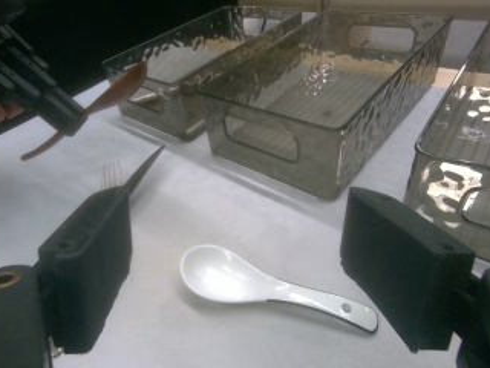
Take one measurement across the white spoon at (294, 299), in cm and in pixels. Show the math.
Physical size ≈ 13.5 cm
Opposite edges: (181, 262), (377, 327)
Size in the image = √((377 − 181)² + (327 − 262)²) = 206 px
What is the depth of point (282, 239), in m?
0.273
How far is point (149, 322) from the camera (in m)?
0.241
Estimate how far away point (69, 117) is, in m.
0.308
